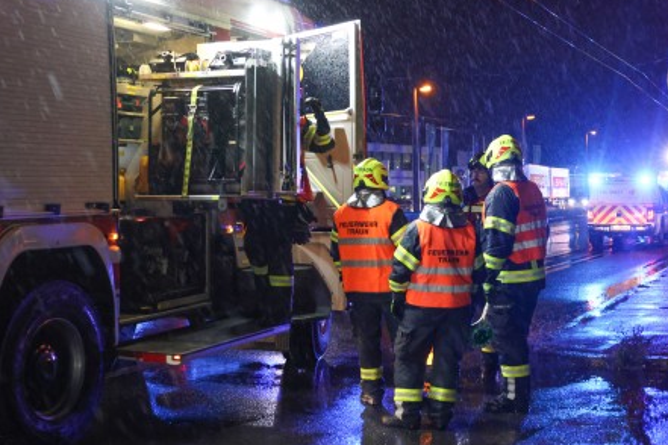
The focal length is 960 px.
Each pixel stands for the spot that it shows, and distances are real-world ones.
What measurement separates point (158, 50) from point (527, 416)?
4828mm

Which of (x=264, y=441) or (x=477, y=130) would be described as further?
(x=477, y=130)

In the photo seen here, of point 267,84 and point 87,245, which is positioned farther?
point 267,84

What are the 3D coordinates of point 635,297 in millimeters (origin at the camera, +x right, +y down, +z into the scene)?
(4131, 1027, 13101)

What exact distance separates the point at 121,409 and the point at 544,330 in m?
5.07

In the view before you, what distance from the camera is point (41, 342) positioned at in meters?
6.03

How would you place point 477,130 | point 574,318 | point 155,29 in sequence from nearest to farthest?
point 155,29, point 574,318, point 477,130

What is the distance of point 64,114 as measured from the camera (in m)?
6.22

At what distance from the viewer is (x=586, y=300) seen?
1302cm

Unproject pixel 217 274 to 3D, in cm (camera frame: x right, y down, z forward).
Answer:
(-98, 44, 814)

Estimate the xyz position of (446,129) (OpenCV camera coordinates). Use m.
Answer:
(6.42, -5.33, 54.73)

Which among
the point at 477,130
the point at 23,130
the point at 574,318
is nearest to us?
the point at 23,130

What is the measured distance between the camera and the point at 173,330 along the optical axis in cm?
755

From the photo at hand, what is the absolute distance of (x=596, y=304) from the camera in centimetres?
1247

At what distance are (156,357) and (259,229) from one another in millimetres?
1681

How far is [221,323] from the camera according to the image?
7.85 meters

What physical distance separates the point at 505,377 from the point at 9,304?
339cm

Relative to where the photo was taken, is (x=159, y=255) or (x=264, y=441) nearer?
(x=264, y=441)

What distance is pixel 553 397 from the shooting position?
7311 mm

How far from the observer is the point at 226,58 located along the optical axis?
8223 mm

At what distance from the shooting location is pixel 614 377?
26.0 ft

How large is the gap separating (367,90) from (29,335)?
175 inches

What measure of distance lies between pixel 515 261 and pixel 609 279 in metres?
9.48
